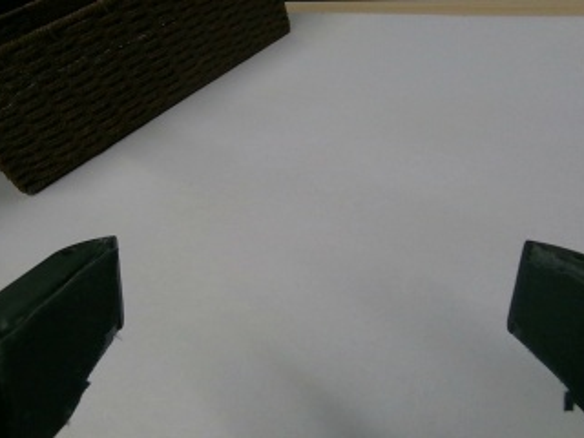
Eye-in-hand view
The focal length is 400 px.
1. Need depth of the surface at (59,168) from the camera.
0.385 m
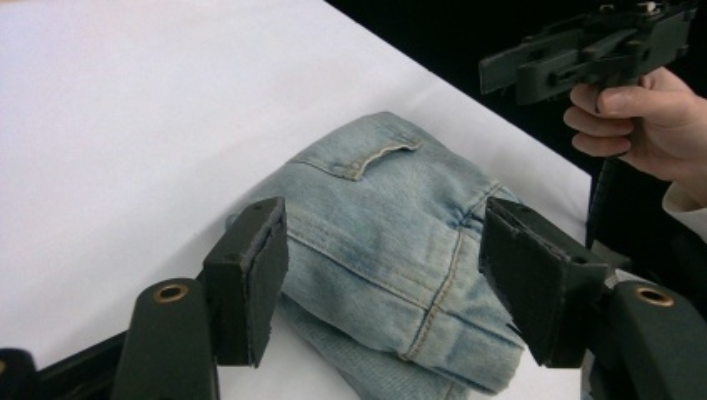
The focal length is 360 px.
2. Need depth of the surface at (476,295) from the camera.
0.173 m
